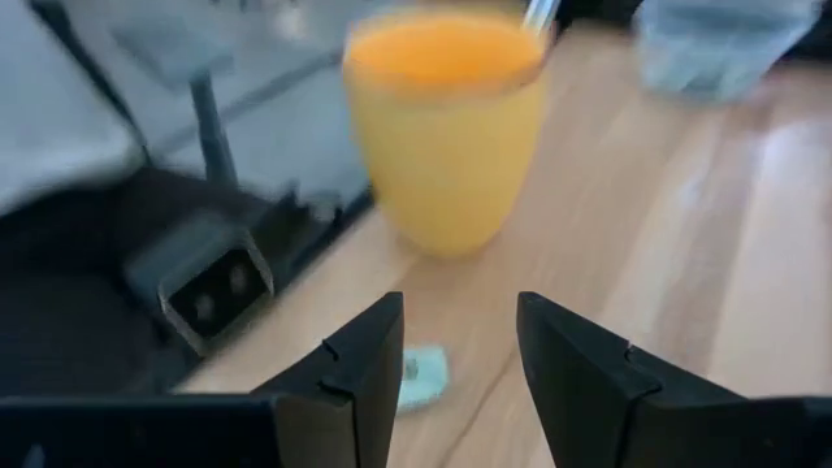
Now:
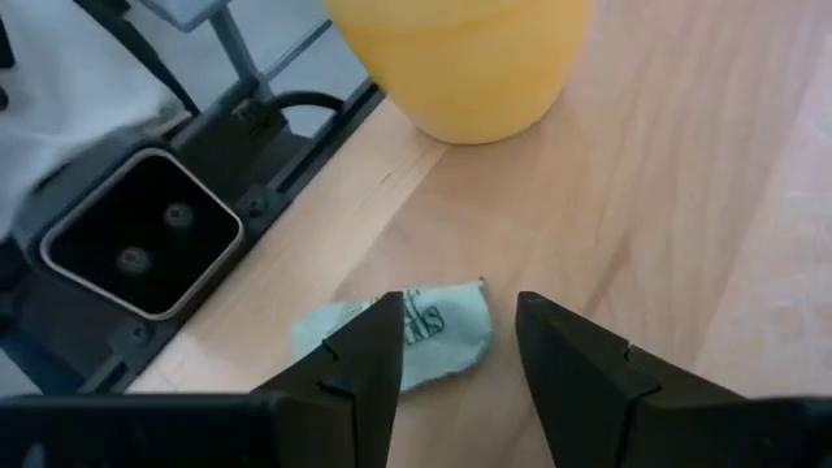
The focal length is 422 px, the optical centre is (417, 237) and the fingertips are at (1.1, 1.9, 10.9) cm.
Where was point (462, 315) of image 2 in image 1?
[430, 368]
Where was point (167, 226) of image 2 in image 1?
[229, 281]
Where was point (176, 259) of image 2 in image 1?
[226, 305]
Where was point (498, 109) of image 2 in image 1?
[463, 220]
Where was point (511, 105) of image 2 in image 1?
[472, 218]
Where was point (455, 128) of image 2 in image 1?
[431, 232]
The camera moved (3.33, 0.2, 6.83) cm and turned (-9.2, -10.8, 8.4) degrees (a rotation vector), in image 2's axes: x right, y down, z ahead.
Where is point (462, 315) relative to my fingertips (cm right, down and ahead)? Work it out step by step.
Same point in image 1: (430, 368)
Lens distortion: small
Without the rotation = (430, 368) rotated by (9.2, 10.8, -8.4) degrees = (523, 290)
Disparity in x = 523 − 462 = 61 px
Pixels from centre = 523 − 417 = 106 px
Depth = (focal length × move right − pixels from centre × move ahead) / disparity = (422 × 3.33 − 106 × 6.83) / 61 = (1405.26 − 723.98) / 61 = 681.28 / 61 = 11.2 cm
Right of the camera = (x − centre x) × depth / focal length = (462 − 417) × 11.2 / 422 = 1.2 cm
Down from the camera = (y − centre y) × depth / focal length = (315 − 237) × 11.2 / 422 = 2.1 cm
From the fingertips = (right, down, depth) − fingertips = (1.2, 2.1, 11.2) − (1.1, 1.9, 10.9) = (0.1, 0.2, 0.3) cm
Between the fingers? yes
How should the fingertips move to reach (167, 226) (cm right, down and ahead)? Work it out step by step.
Same point in image 1: (229, 281)
Lens distortion: small
Without the rotation = (229, 281) rotated by (9.2, 10.8, -8.4) degrees = (322, 232)
Disparity in x = 322 − 167 = 155 px
Pixels from centre = 322 − 417 = -95 px
Depth = (focal length × move right − pixels from centre × move ahead) / disparity = (422 × 3.33 − (-95) × 6.83) / 155 = (1405.26 − (-648.85)) / 155 = 2054.11 / 155 = 13.3 cm
Right of the camera = (x − centre x) × depth / focal length = (167 − 417) × 13.3 / 422 = -7.9 cm
Down from the camera = (y − centre y) × depth / focal length = (226 − 237) × 13.3 / 422 = -0.3 cm
From the fingertips = (right, down, depth) − fingertips = (-7.9, -0.3, 13.3) − (1.1, 1.9, 10.9) = (-9.0, -2.2, 2.4) cm
Between the fingers? no
